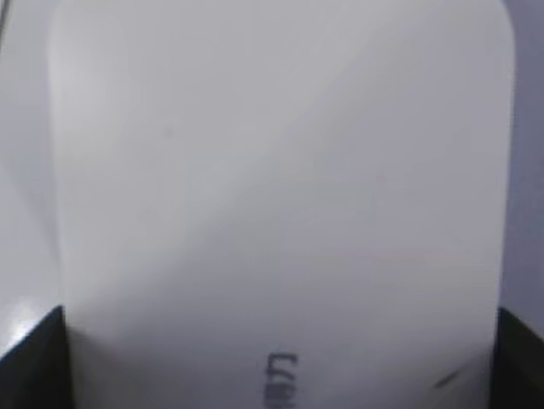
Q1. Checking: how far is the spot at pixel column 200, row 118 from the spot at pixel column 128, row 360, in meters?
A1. Somewhere around 0.035 meters.

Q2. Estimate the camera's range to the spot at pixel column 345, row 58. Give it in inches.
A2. Looks like 3.6 inches.

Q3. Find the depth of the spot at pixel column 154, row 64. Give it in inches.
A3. Approximately 3.6 inches.

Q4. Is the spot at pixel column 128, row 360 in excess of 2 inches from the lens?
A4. Yep

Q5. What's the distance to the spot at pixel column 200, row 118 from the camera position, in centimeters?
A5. Looks like 9.4 centimeters.

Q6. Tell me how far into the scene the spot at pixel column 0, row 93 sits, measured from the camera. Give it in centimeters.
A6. Roughly 13.5 centimeters.

